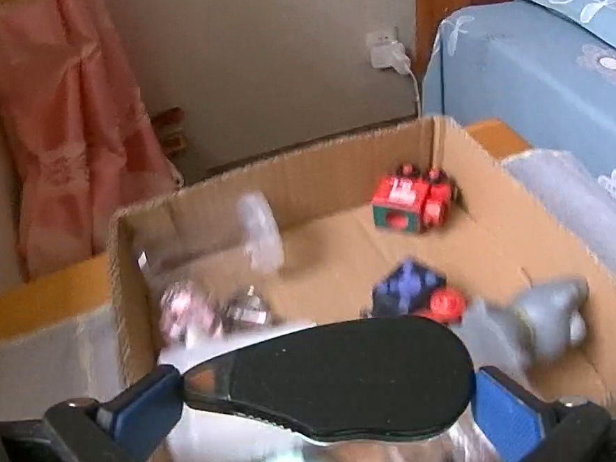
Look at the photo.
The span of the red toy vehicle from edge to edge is 5.6 centimeters.
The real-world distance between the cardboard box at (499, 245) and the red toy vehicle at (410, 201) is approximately 7.1 centimeters.
